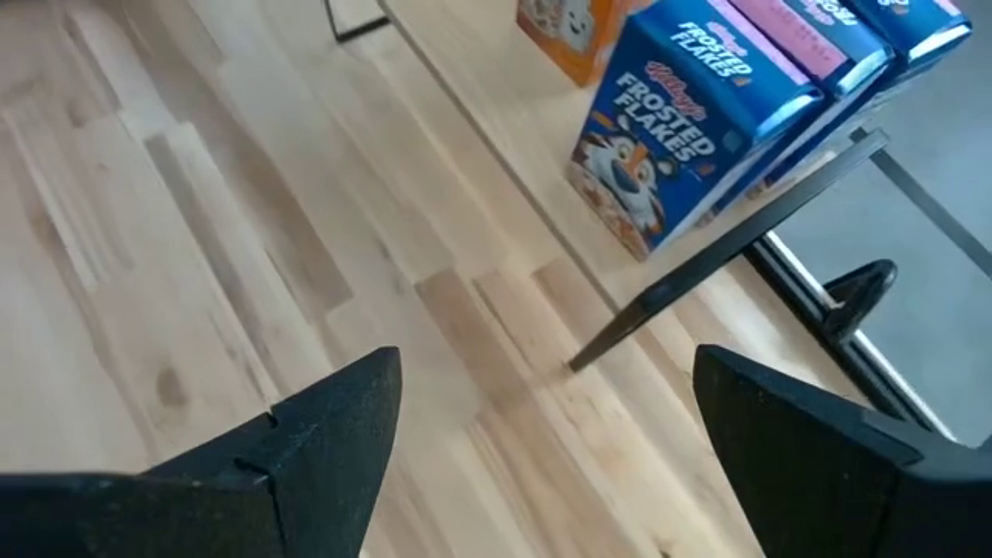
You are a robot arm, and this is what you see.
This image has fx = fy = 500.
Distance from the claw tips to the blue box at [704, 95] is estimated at 13.6 centimeters.
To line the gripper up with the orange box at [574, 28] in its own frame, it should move 3.0 centimeters right and 9.1 centimeters up.
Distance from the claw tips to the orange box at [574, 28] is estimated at 25.8 centimeters.
